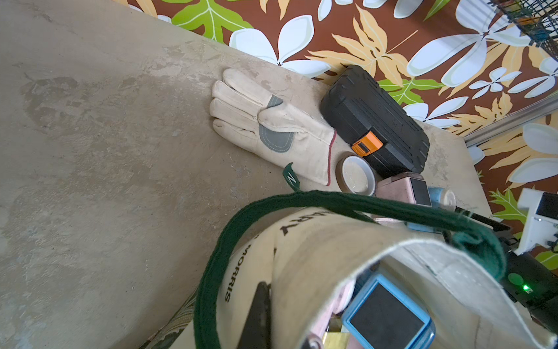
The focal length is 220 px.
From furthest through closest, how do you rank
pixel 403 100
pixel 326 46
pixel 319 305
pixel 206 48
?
pixel 403 100
pixel 326 46
pixel 206 48
pixel 319 305

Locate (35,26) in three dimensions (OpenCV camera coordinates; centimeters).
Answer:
(-33.2, -18.9, 28.6)

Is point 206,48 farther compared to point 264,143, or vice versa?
point 206,48

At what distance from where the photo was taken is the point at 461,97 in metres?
0.61

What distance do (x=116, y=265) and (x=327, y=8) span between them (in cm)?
48.5

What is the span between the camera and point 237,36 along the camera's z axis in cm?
43.4

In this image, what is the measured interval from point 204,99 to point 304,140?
7.46 inches

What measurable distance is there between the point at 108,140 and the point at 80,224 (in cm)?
10.3

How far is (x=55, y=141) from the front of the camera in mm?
253

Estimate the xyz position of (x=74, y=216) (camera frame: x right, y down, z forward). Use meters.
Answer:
(-0.229, 0.044, 0.237)

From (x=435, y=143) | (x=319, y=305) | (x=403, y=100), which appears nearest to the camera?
(x=319, y=305)

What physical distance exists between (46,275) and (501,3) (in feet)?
1.87

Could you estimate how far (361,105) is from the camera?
1.433 feet

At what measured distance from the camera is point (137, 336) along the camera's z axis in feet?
0.75

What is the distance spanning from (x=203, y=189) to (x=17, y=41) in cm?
29.5

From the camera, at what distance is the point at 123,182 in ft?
0.88

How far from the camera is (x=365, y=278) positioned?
20.7cm

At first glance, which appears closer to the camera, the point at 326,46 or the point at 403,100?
the point at 326,46

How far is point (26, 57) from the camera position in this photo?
0.27 meters

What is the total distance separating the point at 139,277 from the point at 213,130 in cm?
21.2

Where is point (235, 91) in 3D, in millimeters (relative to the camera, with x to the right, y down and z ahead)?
(-77, -135, 381)

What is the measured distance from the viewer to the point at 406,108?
641 millimetres
